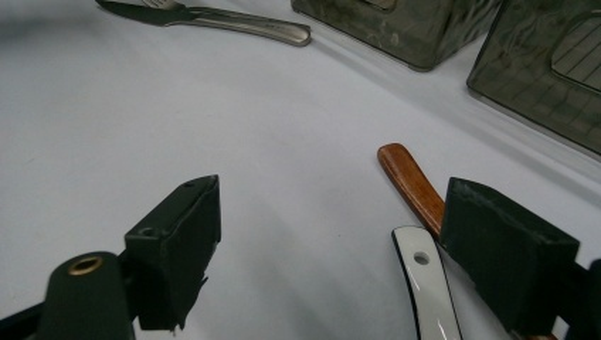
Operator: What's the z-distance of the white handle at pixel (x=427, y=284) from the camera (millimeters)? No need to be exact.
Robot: Approx. 114 millimetres.
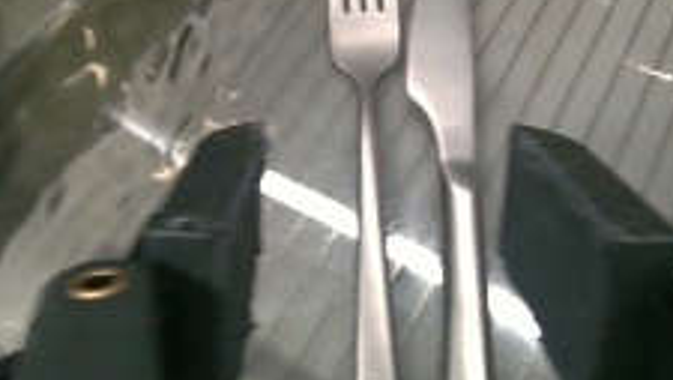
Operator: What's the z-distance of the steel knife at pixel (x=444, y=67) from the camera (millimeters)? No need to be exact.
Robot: Approx. 208 millimetres.
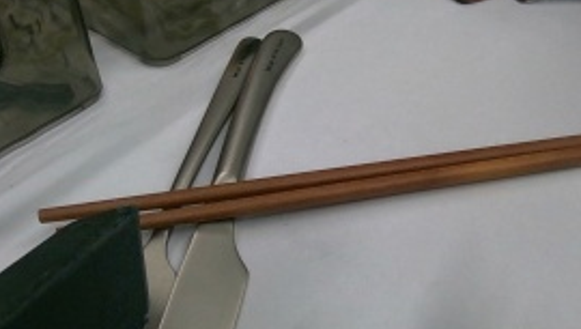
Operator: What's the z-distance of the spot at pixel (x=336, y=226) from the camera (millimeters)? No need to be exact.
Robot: Approx. 167 millimetres.
